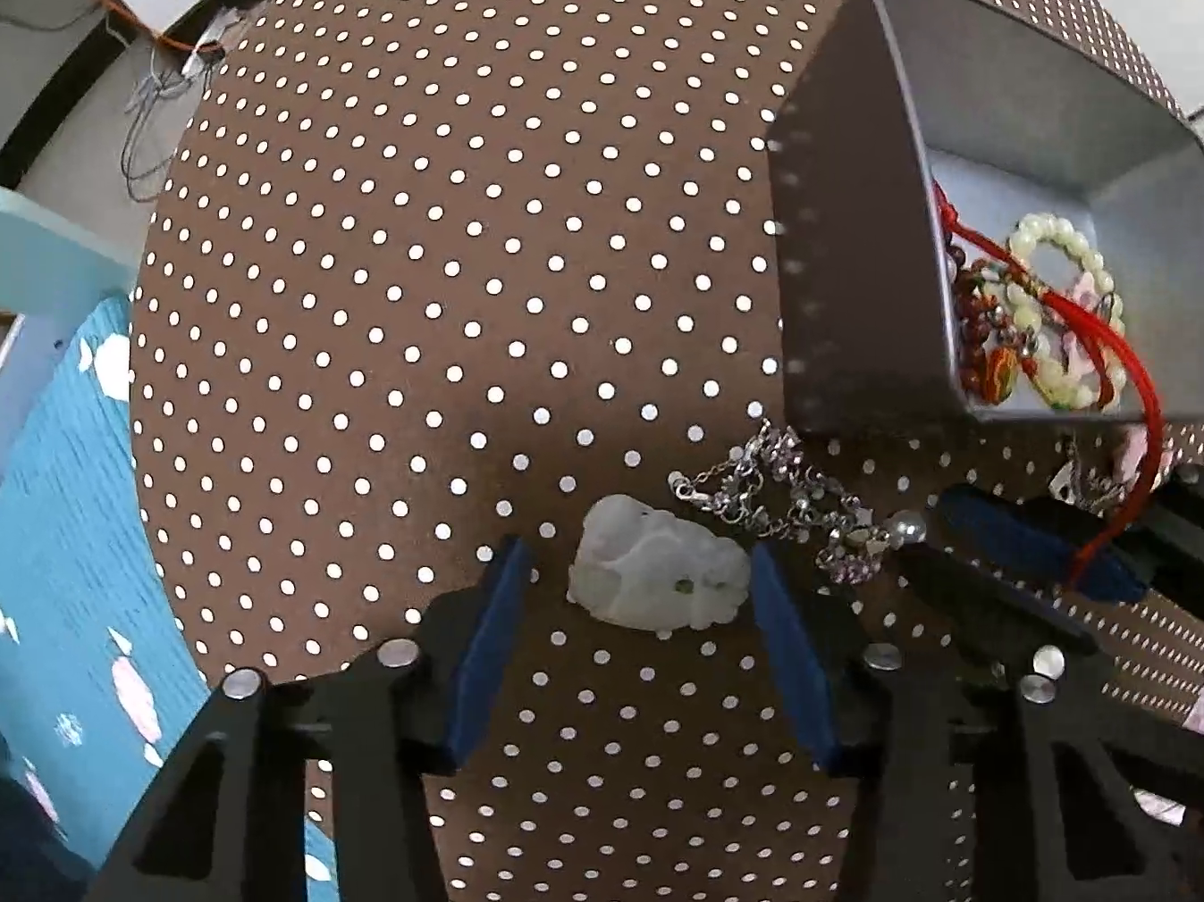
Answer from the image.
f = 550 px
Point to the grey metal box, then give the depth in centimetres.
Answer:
[854, 301], 10.8 cm
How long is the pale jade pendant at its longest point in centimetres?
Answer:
4.6 cm
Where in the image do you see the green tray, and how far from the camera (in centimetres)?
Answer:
No green tray in this image
